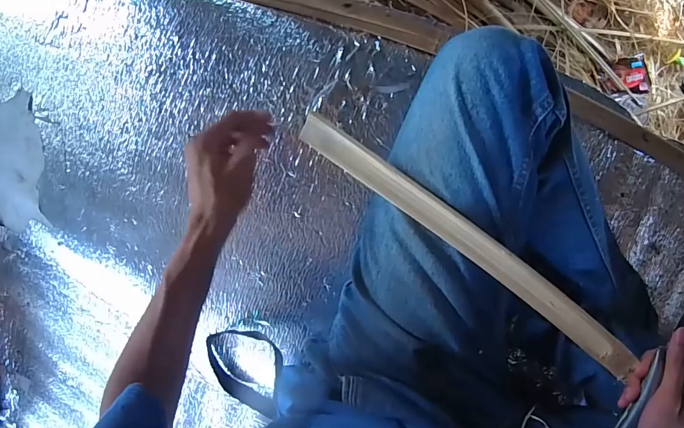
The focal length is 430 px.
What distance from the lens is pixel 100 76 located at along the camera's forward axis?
1.682 feet

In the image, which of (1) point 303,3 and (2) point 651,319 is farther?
(1) point 303,3

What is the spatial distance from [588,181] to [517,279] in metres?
0.13

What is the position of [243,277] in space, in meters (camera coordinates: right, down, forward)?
(-0.118, 0.074, 0.500)

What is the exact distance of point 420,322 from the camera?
368 millimetres

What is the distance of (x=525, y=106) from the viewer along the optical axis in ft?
1.07

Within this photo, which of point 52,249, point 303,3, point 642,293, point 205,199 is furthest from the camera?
point 52,249

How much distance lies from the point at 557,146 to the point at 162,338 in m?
0.39

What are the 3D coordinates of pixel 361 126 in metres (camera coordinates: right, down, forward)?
(0.021, -0.098, 0.472)

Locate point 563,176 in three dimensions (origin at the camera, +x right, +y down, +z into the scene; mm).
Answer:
(202, -37, 354)

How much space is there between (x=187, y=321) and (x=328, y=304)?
0.589 feet

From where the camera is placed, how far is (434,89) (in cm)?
36.1

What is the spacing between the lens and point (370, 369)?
0.38 metres

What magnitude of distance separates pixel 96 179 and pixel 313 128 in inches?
13.39

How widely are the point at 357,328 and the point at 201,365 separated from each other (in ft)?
0.92

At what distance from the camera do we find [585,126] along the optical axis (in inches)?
17.79

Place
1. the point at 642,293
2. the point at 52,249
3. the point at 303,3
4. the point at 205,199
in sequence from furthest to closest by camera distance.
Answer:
1. the point at 52,249
2. the point at 303,3
3. the point at 642,293
4. the point at 205,199

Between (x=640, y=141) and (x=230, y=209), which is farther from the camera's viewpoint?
(x=640, y=141)

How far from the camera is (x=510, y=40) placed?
1.076 ft

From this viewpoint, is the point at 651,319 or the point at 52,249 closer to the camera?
the point at 651,319

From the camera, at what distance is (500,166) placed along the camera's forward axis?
0.34m

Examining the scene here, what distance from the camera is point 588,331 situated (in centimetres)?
30.6

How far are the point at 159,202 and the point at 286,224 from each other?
6.67 inches
